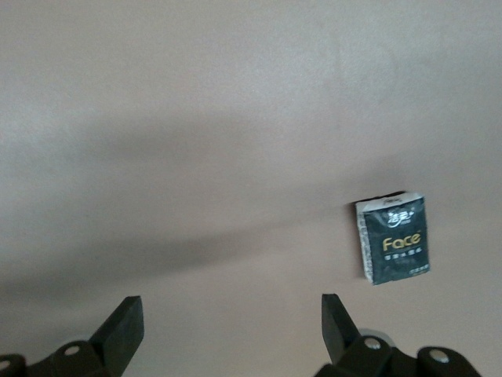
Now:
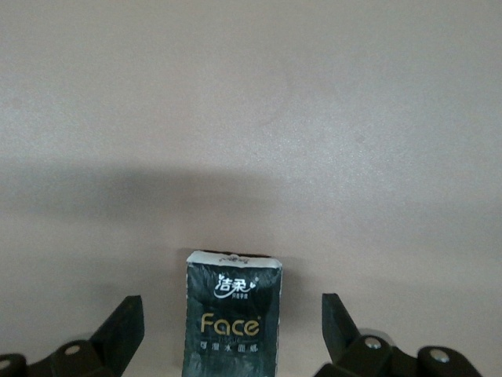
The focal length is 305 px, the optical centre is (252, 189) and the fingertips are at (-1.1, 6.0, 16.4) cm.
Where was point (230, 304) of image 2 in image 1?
[400, 228]
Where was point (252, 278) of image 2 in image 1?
[410, 208]
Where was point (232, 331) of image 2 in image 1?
[405, 244]
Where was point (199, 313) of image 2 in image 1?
[380, 240]
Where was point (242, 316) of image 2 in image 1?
[409, 233]
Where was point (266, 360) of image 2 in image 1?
[426, 254]
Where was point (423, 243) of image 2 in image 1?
out of view
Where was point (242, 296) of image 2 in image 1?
[407, 221]
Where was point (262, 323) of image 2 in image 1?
[422, 234]
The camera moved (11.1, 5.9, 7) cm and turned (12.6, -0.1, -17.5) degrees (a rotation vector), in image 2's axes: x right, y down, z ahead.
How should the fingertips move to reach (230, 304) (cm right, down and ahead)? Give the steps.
In image 1: (400, 228)
Lens distortion: small
With the camera's turn undone = (400, 228) rotated by (-12.6, 0.1, 17.5) degrees = (381, 346)
Shift in x = 381 - 230 = 151 px
Pixels from centre = 381 - 252 = 129 px
Depth = (focal length * move right - pixels from centre * move ahead) / shift = (305 * 11.1 - 129 * 7) / 151 = (3385.5 - 903) / 151 = 2482.5 / 151 = 16.4 cm
Right of the camera = (x - centre x) * depth / focal length = (230 - 252) * 16.4 / 305 = -1.2 cm
Down from the camera = (y - centre y) * depth / focal length = (304 - 189) * 16.4 / 305 = 6.2 cm
Offset = (right, down, depth) - fingertips = (-1.2, 6.2, 16.4) - (-1.1, 6.0, 16.4) = (-0.1, 0.2, 0.0) cm
Is that point where the fingertips would close? yes
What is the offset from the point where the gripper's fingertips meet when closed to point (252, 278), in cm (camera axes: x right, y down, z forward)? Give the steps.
In image 1: (410, 208)
Lens distortion: small
With the camera's turn undone = (410, 208) rotated by (-12.6, 0.1, 17.5) degrees = (395, 327)
Shift in x = 395 - 252 = 143 px
Pixels from centre = 395 - 252 = 143 px
Depth = (focal length * move right - pixels from centre * move ahead) / shift = (305 * 11.1 - 143 * 7) / 143 = (3385.5 - 1001) / 143 = 2384.5 / 143 = 16.7 cm
Right of the camera = (x - centre x) * depth / focal length = (252 - 252) * 16.7 / 305 = 0.0 cm
Down from the camera = (y - centre y) * depth / focal length = (278 - 189) * 16.7 / 305 = 4.9 cm
Offset = (right, down, depth) - fingertips = (0.0, 4.9, 16.7) - (-1.1, 6.0, 16.4) = (1.1, -1.1, 0.3) cm
Is that point where the fingertips would close? maybe
